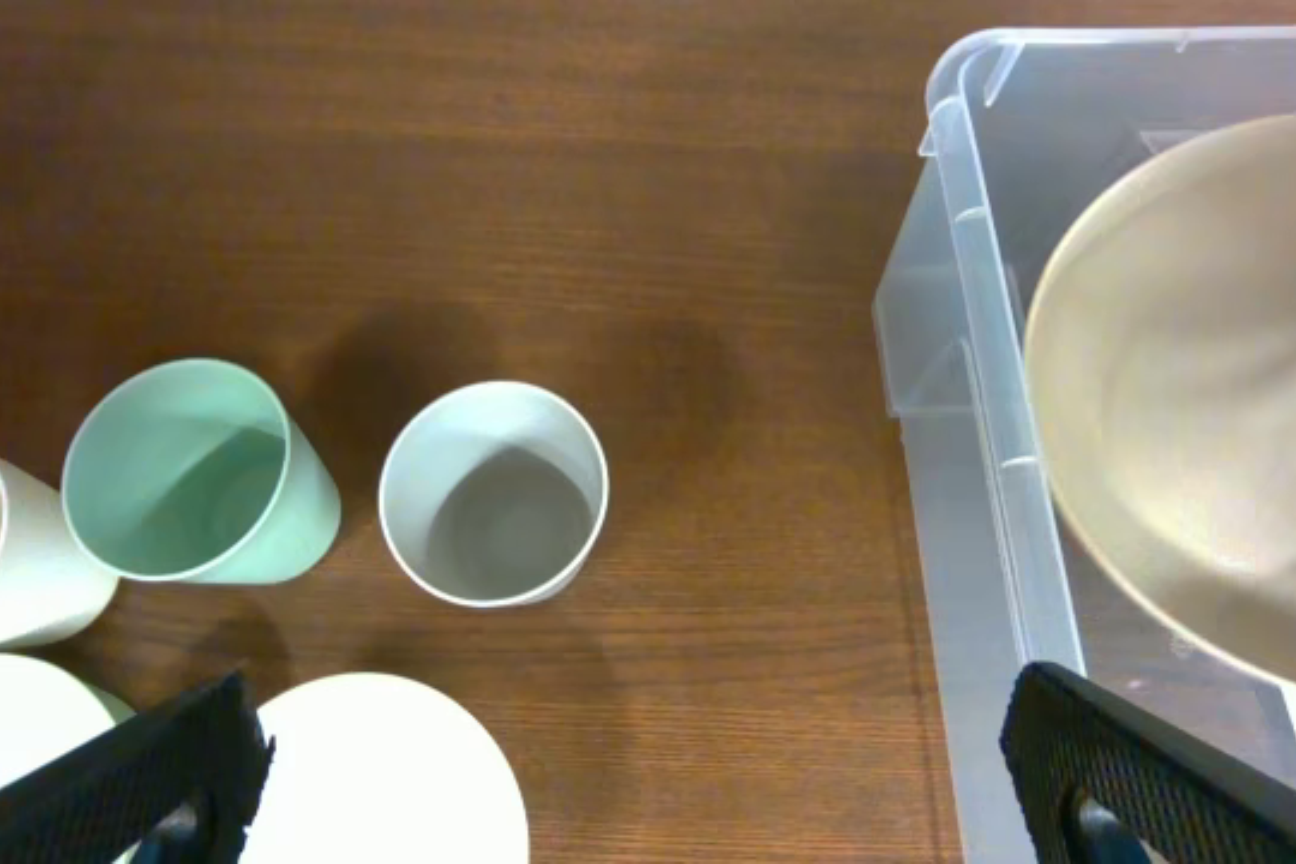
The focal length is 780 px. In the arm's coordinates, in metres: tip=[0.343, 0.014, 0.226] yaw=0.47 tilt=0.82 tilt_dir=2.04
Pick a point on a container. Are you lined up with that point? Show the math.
Container: pixel (1059, 104)
Where the gripper would land, going straight down: (636, 722)
Offset right in the image ≈ 0.153 m
Offset up in the image ≈ 0.214 m
Image right, in the arm's axes = (cos(yaw), sin(yaw)) = (cos(0.47), sin(0.47)) = (0.892, 0.453)
Image up, in the arm's axes = (-sin(yaw), cos(yaw)) = (-0.453, 0.892)
Move = offset right × image right + offset up × image up = 0.153 × (0.892, 0.453) + 0.214 × (-0.453, 0.892) = (0.040, 0.260) m
New position = tip + move = (0.343, 0.014) + (0.040, 0.260) = (0.383, 0.274) m
Distance to move = √(0.040² + 0.260²) = 0.263 m
Lined up (within 0.02 m)? 0.263 ≥ 0.02, so no
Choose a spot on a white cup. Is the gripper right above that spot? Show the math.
White cup: pixel (493, 481)
Where the gripper would land, going straight down: (636, 722)
Offset right in the image ≈ -0.065 m
Offset up in the image ≈ 0.099 m
Image right, in the arm's axes = (cos(yaw), sin(yaw)) = (cos(0.47), sin(0.47)) = (0.892, 0.453)
Image up, in the arm's axes = (-sin(yaw), cos(yaw)) = (-0.453, 0.892)
Move = offset right × image right + offset up × image up = -0.065 × (0.892, 0.453) + 0.099 × (-0.453, 0.892) = (-0.103, 0.059) m
New position = tip + move = (0.343, 0.014) + (-0.103, 0.059) = (0.240, 0.073) m
Distance to move = √((-0.103)² + 0.059²) = 0.119 m
Lined up (within 0.02 m)? 0.119 ≥ 0.02, so no
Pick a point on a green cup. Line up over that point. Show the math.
Green cup: pixel (200, 490)
Where the gripper would land, going straight down: (636, 722)
Offset right in the image ≈ -0.185 m
Offset up in the image ≈ 0.088 m
Image right, in the arm's axes = (cos(yaw), sin(yaw)) = (cos(0.47), sin(0.47)) = (0.892, 0.453)
Image up, in the arm's axes = (-sin(yaw), cos(yaw)) = (-0.453, 0.892)
Move = offset right × image right + offset up × image up = -0.185 × (0.892, 0.453) + 0.088 × (-0.453, 0.892) = (-0.205, -0.005) m
New position = tip + move = (0.343, 0.014) + (-0.205, -0.005) = (0.138, 0.009) m
Distance to move = √((-0.205)² + (-0.005)²) = 0.205 m
Already lined up (within 0.02 m)? 0.205 ≥ 0.02, so no
